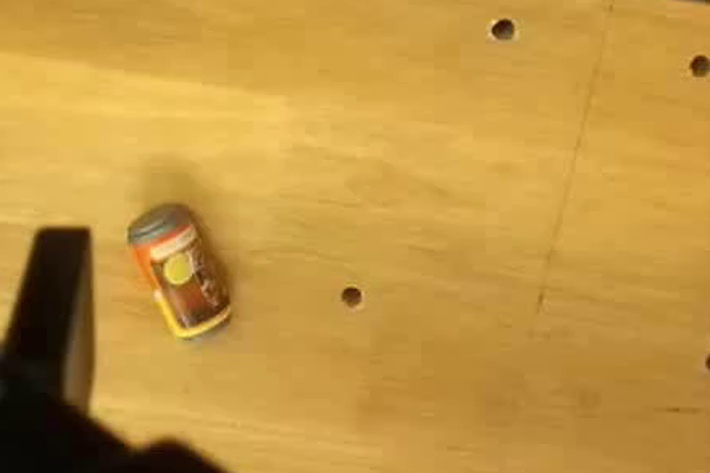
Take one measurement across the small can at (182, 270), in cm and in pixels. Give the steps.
Real size: about 5.7 cm
Endpoints: (153, 209), (210, 330)
Size in pixels = sqrt((210 - 153)^2 + (330 - 209)^2) = 134 px
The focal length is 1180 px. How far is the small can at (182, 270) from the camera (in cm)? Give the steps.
Distance = focal length * real size / size in pixels = 1180 * 5.7 / 134 = 50.2 cm
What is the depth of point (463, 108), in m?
0.495
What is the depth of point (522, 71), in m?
0.488
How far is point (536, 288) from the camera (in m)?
0.512
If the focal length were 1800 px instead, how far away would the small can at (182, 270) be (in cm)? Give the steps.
Distance = focal length * real size / size in pixels = 1800 * 5.7 / 134 = 76.6 cm
